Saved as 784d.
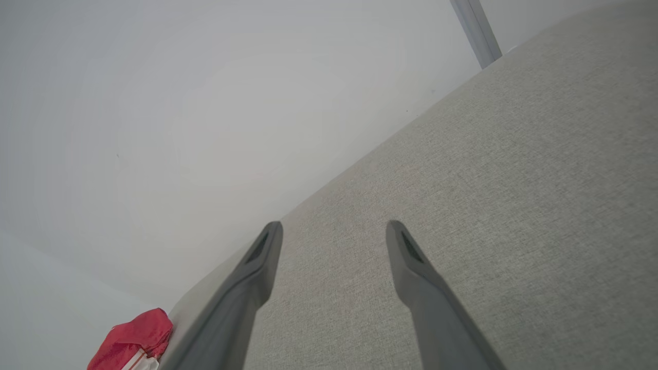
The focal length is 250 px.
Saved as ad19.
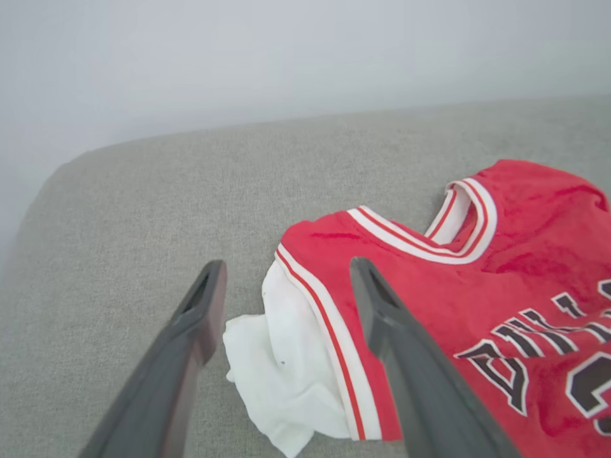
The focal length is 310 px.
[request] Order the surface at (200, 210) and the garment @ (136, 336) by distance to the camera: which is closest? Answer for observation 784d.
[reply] The garment @ (136, 336)
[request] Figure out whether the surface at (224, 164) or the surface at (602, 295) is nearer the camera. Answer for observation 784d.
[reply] The surface at (602, 295)
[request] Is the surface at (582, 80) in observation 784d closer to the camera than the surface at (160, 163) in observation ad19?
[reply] Yes
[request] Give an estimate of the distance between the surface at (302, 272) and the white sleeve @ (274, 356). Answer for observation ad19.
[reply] 6.2 centimeters
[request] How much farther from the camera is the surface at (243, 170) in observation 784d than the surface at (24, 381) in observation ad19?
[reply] 41.0 centimeters
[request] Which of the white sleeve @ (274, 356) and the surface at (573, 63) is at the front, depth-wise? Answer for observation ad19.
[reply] The white sleeve @ (274, 356)
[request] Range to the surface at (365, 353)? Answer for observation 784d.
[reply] 20.2 centimeters
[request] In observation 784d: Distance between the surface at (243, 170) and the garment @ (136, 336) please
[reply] 39.1 centimeters
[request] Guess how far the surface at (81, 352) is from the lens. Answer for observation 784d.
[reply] 76.2 centimeters
